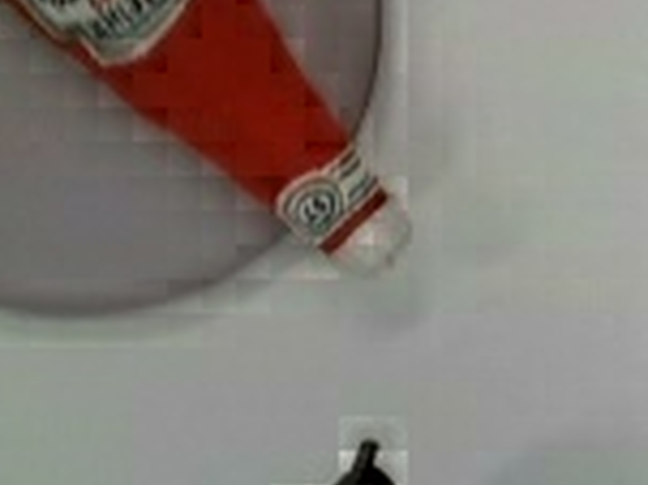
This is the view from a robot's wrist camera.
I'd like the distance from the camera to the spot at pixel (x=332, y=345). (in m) Approximately 0.515 metres
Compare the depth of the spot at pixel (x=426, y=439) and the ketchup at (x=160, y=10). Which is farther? The spot at pixel (x=426, y=439)
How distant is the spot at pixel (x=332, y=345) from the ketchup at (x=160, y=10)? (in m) Approximately 0.150 metres
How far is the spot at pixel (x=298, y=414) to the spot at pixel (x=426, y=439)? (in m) Approximately 0.051 metres
